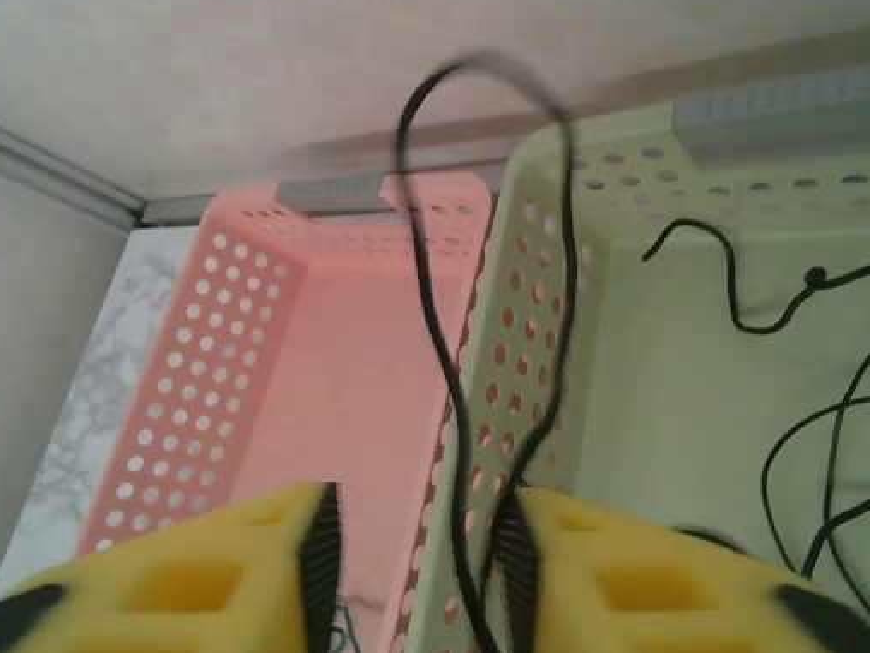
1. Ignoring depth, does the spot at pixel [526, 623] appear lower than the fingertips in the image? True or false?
true
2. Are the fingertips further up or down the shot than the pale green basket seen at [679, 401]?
down
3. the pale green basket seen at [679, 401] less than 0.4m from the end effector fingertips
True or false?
true
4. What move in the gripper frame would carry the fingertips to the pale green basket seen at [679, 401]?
0.102m right, 0.097m down and 0.149m forward
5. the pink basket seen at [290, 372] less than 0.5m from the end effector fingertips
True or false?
true
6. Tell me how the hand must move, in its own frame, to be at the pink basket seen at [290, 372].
0.082m left, 0.176m down and 0.278m forward
